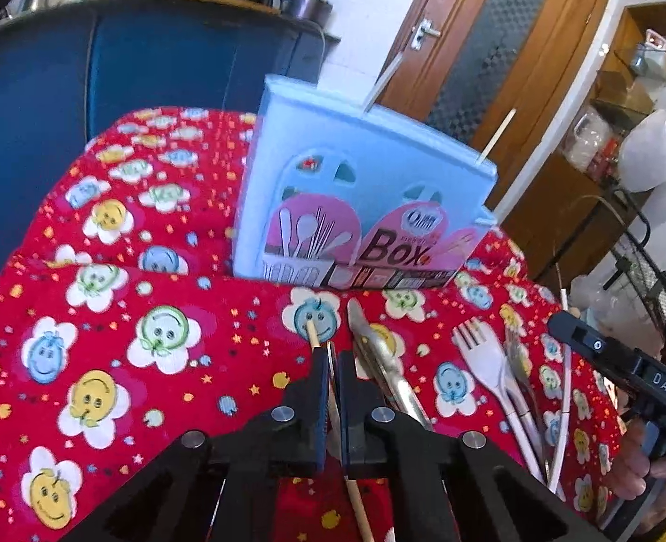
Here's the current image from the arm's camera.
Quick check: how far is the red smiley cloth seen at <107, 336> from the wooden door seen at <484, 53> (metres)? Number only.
1.581
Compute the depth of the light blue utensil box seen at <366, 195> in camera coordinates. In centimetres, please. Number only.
14.8
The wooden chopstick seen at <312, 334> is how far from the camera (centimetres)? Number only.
15.8
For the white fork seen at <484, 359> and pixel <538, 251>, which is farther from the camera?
pixel <538, 251>
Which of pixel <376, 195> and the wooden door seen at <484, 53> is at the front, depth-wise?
pixel <376, 195>
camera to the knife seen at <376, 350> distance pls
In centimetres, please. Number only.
16.0
